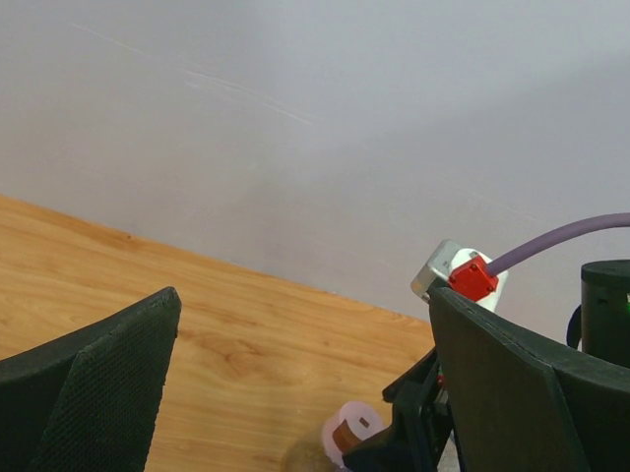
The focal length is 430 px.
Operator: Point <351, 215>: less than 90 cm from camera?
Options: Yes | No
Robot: Yes
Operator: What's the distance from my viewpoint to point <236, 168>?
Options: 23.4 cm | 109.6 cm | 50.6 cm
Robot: 50.6 cm
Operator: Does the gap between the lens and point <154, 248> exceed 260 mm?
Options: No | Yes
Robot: Yes
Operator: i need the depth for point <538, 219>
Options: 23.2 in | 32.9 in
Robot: 23.2 in
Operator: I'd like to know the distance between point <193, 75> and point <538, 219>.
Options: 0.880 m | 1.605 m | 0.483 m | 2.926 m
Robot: 0.483 m
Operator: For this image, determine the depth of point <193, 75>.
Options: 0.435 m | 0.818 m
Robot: 0.435 m
